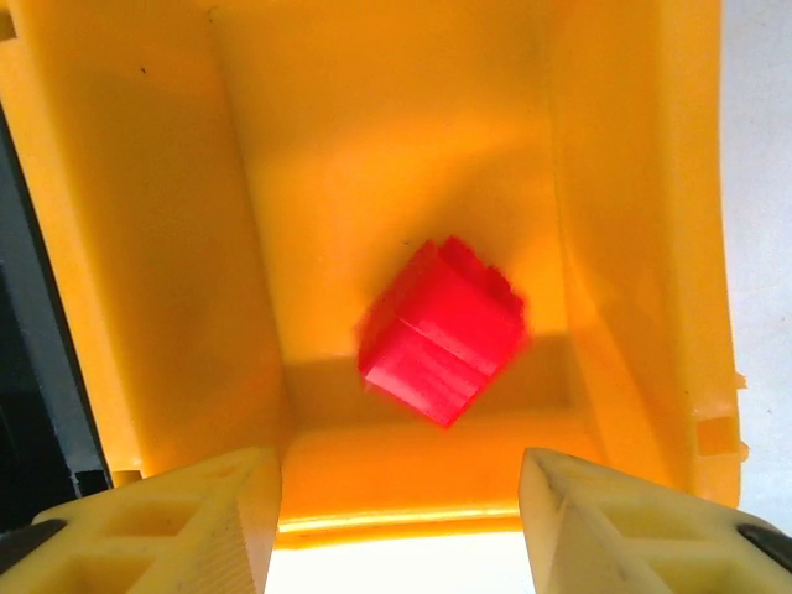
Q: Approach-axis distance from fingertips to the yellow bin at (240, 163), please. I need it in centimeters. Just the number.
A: 8.7
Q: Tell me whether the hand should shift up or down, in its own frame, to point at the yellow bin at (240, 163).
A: up
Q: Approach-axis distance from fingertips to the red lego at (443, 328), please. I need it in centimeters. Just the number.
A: 3.9
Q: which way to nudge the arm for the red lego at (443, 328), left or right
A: right
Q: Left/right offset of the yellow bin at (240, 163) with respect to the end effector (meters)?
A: 0.051 left
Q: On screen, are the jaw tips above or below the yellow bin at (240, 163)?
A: below
